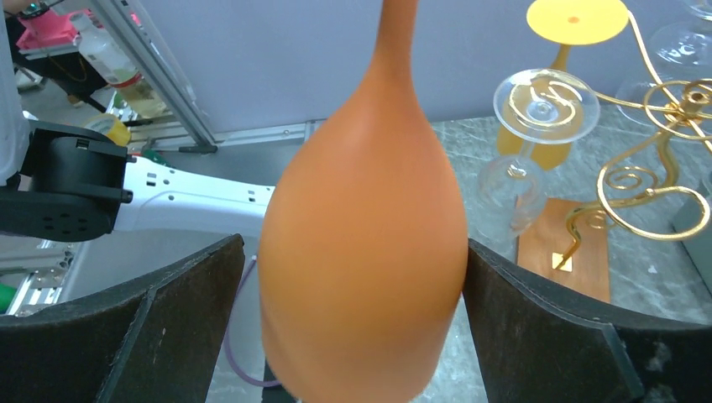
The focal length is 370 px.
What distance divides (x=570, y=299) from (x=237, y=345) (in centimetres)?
54.0

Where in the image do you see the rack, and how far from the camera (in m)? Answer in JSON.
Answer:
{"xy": [690, 99], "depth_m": 0.256}

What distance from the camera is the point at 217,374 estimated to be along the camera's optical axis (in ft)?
1.687

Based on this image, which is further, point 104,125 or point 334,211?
point 104,125

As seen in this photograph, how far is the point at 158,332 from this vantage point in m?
0.090

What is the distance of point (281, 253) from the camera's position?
0.109 m

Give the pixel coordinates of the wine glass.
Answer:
(361, 252)

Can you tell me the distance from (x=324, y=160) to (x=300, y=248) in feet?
0.085

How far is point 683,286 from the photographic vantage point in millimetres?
497

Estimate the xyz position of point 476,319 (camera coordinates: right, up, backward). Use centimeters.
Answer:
(3.9, -4.1, -12.3)

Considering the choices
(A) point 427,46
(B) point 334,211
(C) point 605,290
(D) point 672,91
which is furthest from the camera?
(A) point 427,46

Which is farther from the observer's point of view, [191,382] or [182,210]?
[182,210]

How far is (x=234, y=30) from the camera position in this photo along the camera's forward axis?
23.09 inches

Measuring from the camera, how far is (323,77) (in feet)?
2.182

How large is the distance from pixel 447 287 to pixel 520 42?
609mm

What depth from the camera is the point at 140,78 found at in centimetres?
74.9

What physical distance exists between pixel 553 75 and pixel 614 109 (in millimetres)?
524

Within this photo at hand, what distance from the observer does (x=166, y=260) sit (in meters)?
0.630

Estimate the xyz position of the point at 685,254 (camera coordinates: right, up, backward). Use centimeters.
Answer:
(46.5, -7.9, -51.9)
